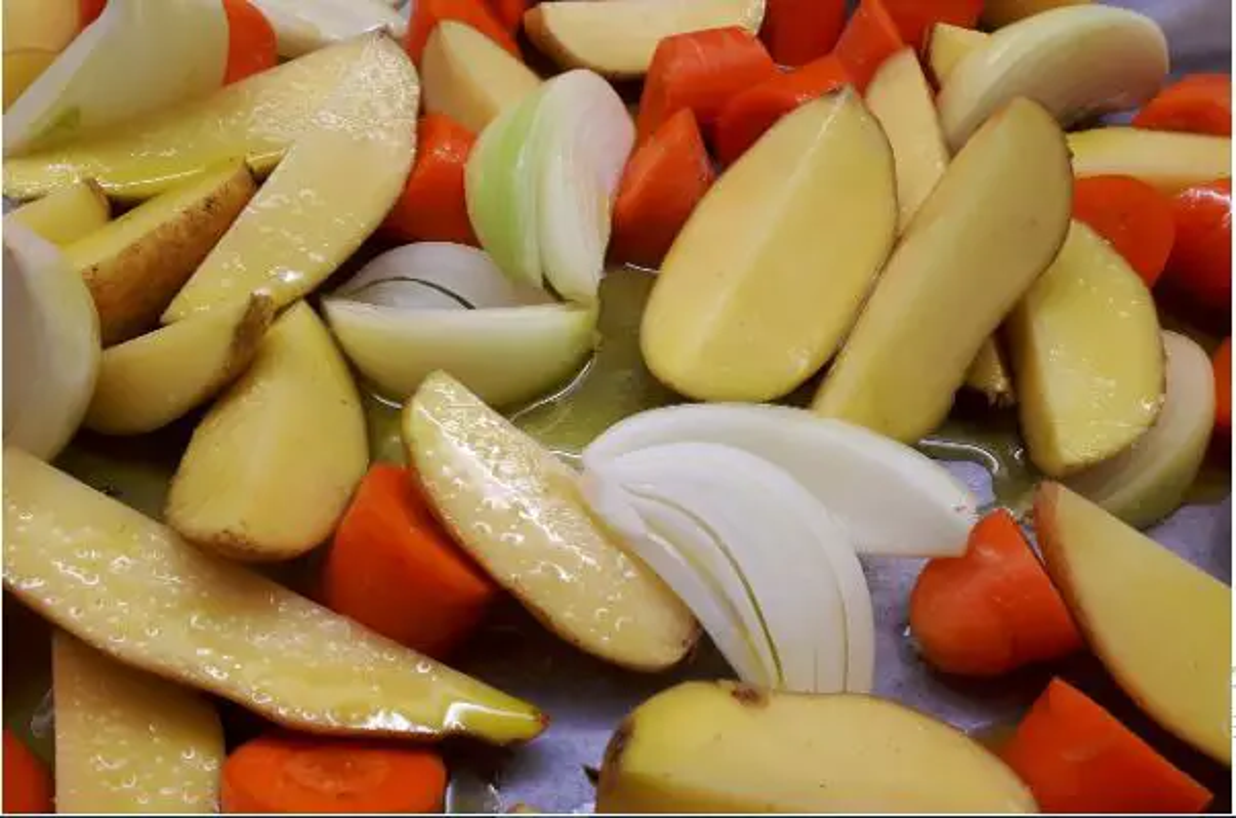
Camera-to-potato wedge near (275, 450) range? I'd say 0.384m.
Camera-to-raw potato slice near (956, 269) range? Estimated at 0.413m.
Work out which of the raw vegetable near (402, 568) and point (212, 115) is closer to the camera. The raw vegetable near (402, 568) is nearer the lens.
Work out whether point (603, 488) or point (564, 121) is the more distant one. Point (564, 121) is further.
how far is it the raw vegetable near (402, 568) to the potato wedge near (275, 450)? Estimated: 0.034m.
